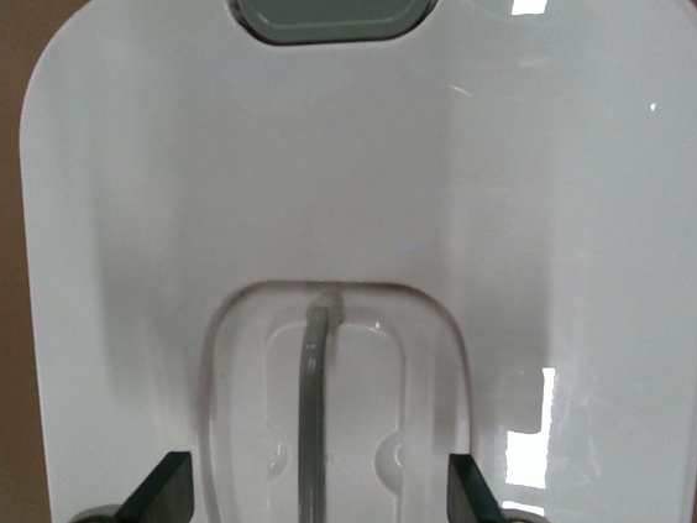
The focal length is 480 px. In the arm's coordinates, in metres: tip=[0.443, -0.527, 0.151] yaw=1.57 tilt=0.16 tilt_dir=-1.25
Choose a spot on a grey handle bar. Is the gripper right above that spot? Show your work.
Grey handle bar: at (312, 422)
Spot straight below the gripper: (324, 472)
Gap right in the picture ≈ -0.004 m
Gap up in the picture ≈ 0.020 m
Picture right, in the arm's axes = (cos(yaw), sin(yaw)) = (cos(1.57), sin(1.57)) = (0.001, 1.000)
Picture up, in the arm's axes = (-sin(yaw), cos(yaw)) = (-1.000, 0.001)
Move = gap right * picture right + gap up * picture up = -0.004 * (0.001, 1.000) + 0.020 * (-1.000, 0.001) = (-0.020, -0.004) m
Target = tip + move = (0.443, -0.527) + (-0.020, -0.004) = (0.423, -0.531) m
Distance to move = sqrt((-0.020)^2 + (-0.004)^2) = 0.02040 m
Lined up (within 0.02 m)? 0.02040 >= 0.02, so no
